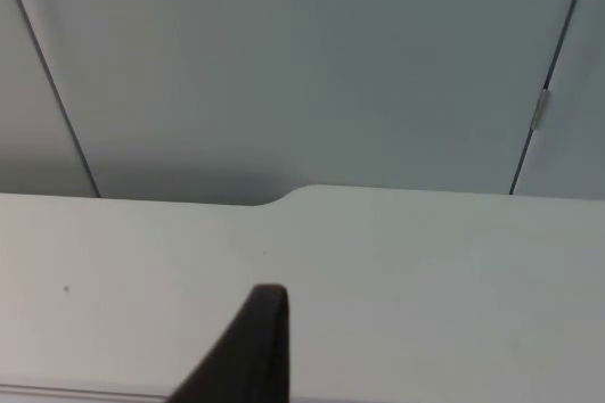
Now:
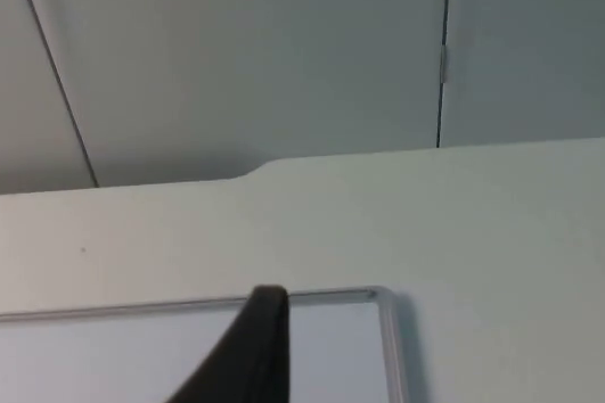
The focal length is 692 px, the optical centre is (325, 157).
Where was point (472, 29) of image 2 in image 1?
[587, 74]
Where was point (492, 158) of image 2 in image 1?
[579, 222]
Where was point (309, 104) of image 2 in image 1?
[359, 133]
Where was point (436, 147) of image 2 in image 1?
[510, 194]
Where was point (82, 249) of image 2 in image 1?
[66, 294]
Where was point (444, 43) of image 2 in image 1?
[546, 87]
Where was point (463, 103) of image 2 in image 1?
[554, 153]
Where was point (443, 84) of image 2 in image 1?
[534, 131]
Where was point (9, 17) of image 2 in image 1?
out of view
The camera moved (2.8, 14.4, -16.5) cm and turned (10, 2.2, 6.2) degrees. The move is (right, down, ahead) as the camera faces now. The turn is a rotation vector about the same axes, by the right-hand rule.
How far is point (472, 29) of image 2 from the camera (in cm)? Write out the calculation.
Same point in image 1: (587, 74)
Lens distortion: small
Without the rotation = (587, 74) rotated by (-10, -2.2, -6.2) degrees = (551, 170)
Parallax in y = 170 - 29 = 141 px
Pixels from centre = 170 - 157 = 13 px
Depth = (focal length * move down - pixels from centre * move ahead) / parallax = (692 * 14.4 - 13 * (-16.5)) / 141 = (9964.8 - (-214.5)) / 141 = 10179.3 / 141 = 72.2 cm
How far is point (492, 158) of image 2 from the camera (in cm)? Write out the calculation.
Same point in image 1: (579, 222)
Lens distortion: small
Without the rotation = (579, 222) rotated by (-10, -2.2, -6.2) degrees = (568, 318)
Parallax in y = 318 - 158 = 160 px
Pixels from centre = 318 - 157 = 161 px
Depth = (focal length * move down - pixels from centre * move ahead) / parallax = (692 * 14.4 - 161 * (-16.5)) / 160 = (9964.8 - (-2656.5)) / 160 = 12621.3 / 160 = 78.9 cm
